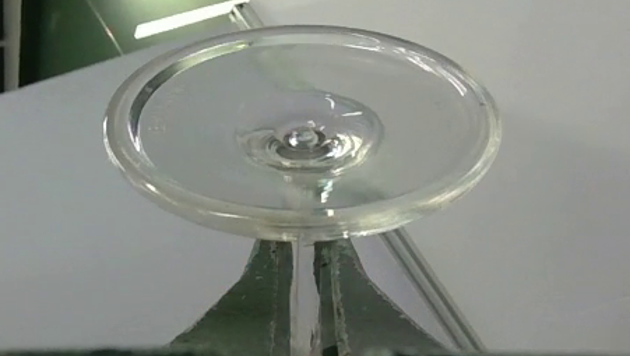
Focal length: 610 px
Check: the spot at pixel 625,60 nearer than 150 cm to camera?

yes

whats closer to the camera the spot at pixel 626,193 or the spot at pixel 49,50

the spot at pixel 626,193

Can you estimate how far the spot at pixel 49,50 is from the spot at pixel 532,137, in centimetres?

240.1 cm

how far away is the spot at pixel 532,137 from the camera in this shot
I need it in centimetres.

74.9 cm

